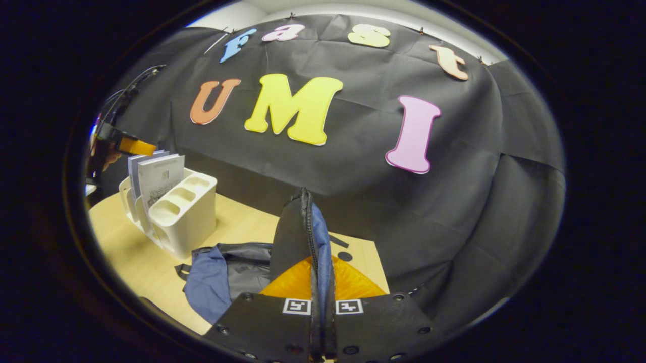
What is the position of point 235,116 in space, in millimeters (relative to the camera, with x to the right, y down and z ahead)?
(-364, -391, 565)

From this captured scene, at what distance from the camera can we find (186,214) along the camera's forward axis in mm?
288

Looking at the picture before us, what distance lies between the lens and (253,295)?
0.223 ft

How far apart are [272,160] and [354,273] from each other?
0.569 metres

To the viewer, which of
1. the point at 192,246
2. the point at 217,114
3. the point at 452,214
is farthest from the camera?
the point at 217,114

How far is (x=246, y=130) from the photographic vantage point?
57.4 cm

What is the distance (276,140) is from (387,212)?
51.2 centimetres

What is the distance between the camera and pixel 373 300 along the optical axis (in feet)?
0.217

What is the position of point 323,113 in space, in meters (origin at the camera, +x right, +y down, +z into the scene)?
(0.012, -0.327, 0.509)

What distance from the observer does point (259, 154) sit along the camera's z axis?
0.593 m

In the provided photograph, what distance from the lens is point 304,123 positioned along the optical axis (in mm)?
531

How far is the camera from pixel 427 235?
1.796 ft

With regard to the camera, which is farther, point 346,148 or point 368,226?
point 368,226

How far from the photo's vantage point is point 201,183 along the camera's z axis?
0.402 m

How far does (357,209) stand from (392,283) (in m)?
0.474

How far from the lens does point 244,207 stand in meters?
0.663

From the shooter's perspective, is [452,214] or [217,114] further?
[217,114]

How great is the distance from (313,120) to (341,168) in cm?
21.5

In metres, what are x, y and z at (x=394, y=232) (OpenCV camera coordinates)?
(0.293, 0.158, 0.597)

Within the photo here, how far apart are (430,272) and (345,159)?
0.690 meters

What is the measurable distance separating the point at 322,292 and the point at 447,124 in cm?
66.5

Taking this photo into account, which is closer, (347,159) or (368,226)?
(347,159)

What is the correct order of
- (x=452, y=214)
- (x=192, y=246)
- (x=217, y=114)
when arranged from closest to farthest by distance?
(x=192, y=246) → (x=452, y=214) → (x=217, y=114)
